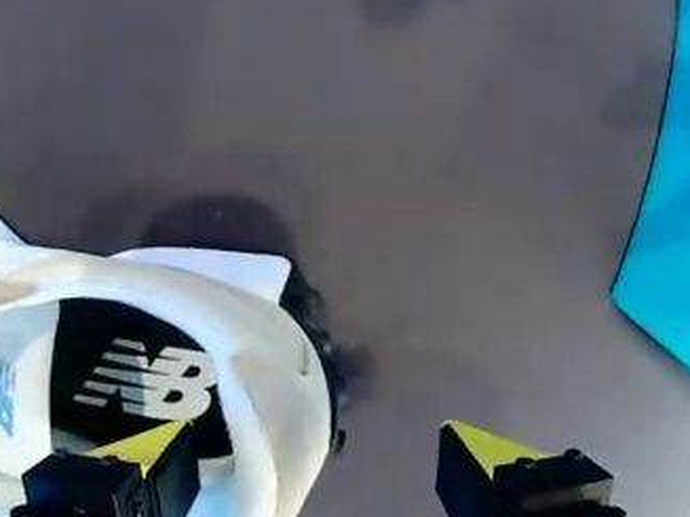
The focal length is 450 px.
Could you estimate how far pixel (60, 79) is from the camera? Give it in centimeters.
About 17.0 centimeters from the camera.
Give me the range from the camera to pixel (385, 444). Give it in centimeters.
It's 21.4 centimeters away.
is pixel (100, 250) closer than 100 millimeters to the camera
No.
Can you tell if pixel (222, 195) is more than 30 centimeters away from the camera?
No.
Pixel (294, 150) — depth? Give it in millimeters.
Its depth is about 197 millimeters.
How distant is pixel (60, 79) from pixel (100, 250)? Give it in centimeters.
Around 8.8 centimeters.
